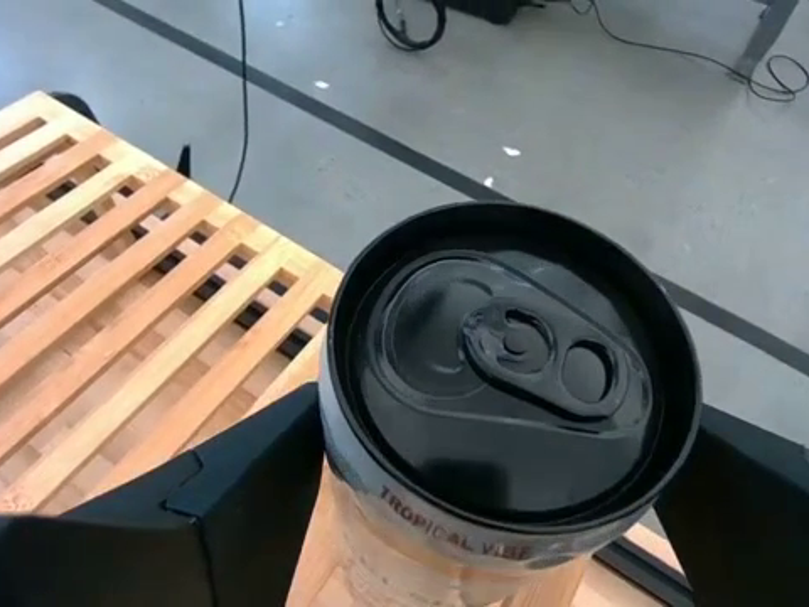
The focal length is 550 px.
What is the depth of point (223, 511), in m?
0.06
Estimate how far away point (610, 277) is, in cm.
9.6
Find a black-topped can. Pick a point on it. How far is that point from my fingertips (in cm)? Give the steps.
Where the fingertips would meet: pixel (485, 400), depth ≈ 10.9 cm
Black-topped can: pixel (509, 368), depth ≈ 8.4 cm
Ahead = object depth - fingertip depth = 8.4 - 10.9 = -2.5 cm
Right of the fingertips ≈ 0.1 cm
Down from the fingertips ≈ -0.9 cm
Distance = sqrt(ahead^2 + right^2 + down^2) = sqrt((-2.5)^2 + 0.1^2 + (-0.9)^2) = 2.7 cm
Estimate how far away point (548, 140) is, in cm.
190.6
